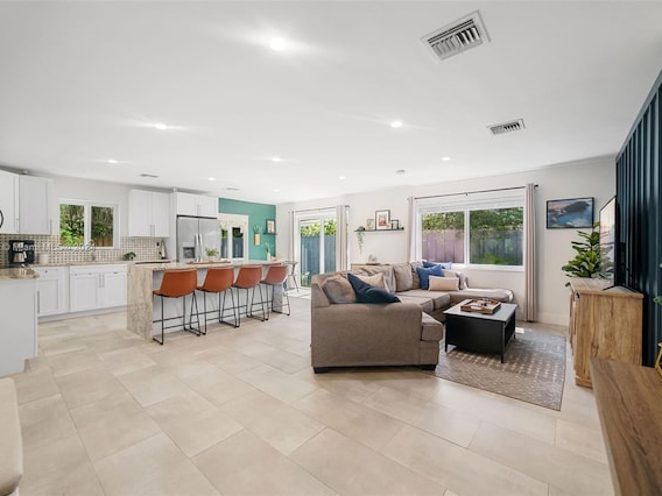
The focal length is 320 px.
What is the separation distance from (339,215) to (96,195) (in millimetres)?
5126

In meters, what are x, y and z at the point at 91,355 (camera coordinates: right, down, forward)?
(-2.76, 1.24, 3.52)

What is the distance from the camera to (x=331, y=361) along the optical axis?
10.3ft

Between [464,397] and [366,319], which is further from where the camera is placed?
[366,319]

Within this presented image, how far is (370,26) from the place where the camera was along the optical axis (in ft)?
6.25

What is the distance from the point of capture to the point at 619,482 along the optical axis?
73 centimetres

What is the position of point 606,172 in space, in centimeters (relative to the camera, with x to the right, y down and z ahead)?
(409, -112, 487)

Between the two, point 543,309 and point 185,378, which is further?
point 543,309

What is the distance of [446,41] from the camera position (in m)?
2.07

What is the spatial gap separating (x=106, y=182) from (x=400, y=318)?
6.20 metres

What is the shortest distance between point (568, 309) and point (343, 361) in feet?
13.7

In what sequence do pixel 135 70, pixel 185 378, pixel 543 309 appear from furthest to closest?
pixel 543 309, pixel 185 378, pixel 135 70

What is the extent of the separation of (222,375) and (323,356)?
101 centimetres

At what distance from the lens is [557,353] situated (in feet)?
12.4

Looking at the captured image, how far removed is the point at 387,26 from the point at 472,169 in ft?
13.1

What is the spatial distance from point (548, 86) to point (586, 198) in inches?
127

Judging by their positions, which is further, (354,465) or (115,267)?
(115,267)

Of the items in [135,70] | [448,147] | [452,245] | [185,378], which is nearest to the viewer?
[135,70]

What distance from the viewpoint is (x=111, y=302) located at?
18.8 feet

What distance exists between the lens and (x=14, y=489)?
33.3 inches

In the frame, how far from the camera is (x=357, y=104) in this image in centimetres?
291

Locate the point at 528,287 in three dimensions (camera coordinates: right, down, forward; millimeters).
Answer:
(3237, 645, 5334)

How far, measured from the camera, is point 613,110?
3116 millimetres
